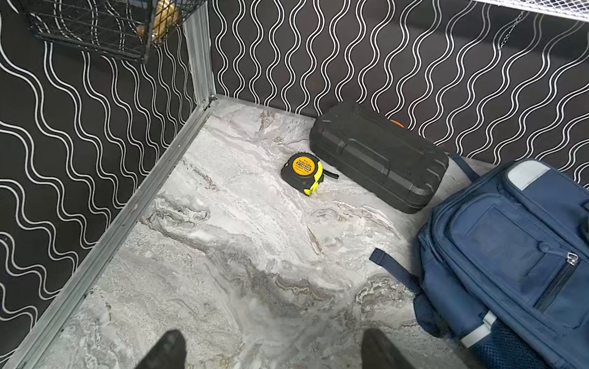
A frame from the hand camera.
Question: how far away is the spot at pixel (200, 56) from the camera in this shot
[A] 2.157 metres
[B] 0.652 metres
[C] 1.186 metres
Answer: [B]

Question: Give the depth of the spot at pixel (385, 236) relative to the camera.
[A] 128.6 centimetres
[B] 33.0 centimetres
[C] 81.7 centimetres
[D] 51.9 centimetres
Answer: [D]

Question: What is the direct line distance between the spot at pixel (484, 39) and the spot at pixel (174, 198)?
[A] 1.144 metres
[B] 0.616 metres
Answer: [B]

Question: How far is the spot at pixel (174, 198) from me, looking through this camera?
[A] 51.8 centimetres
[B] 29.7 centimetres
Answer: [A]

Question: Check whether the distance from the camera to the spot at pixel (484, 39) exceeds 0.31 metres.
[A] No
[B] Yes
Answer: [B]

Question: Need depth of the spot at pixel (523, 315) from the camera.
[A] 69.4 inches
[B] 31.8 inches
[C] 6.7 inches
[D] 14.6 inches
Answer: [D]

